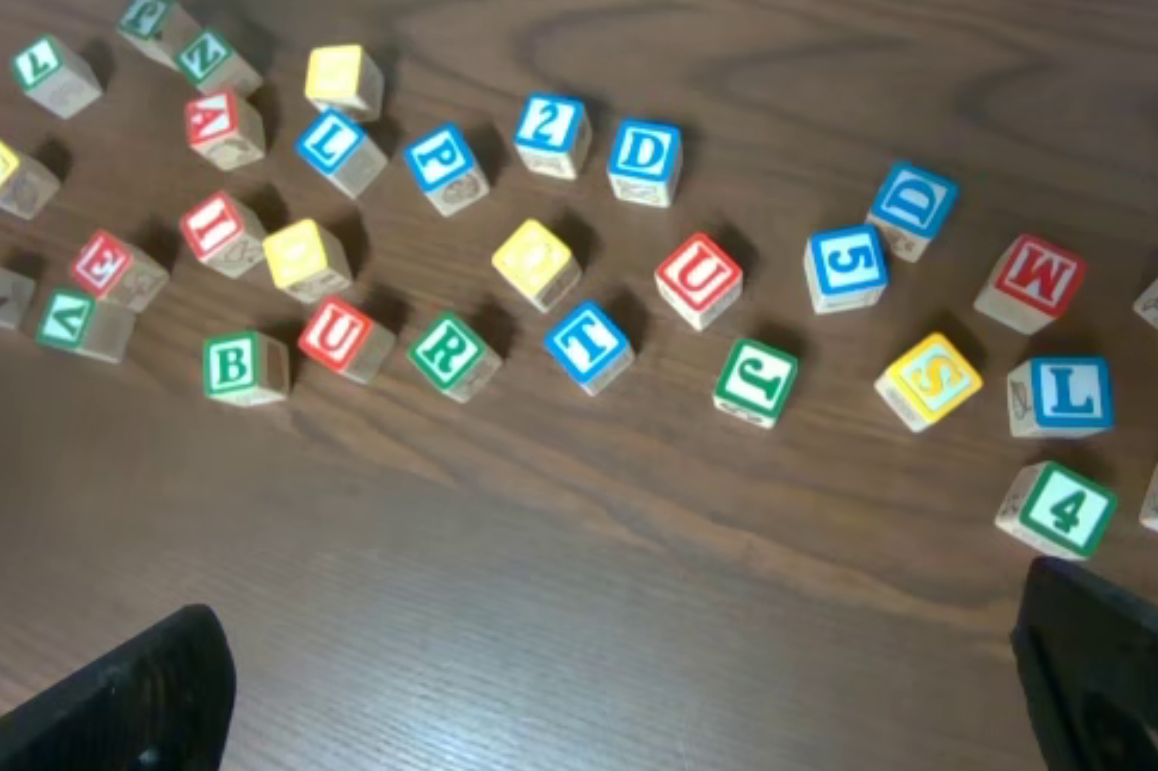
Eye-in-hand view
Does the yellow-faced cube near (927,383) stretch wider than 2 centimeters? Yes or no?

Yes.

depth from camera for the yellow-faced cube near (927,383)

33.2 centimeters.

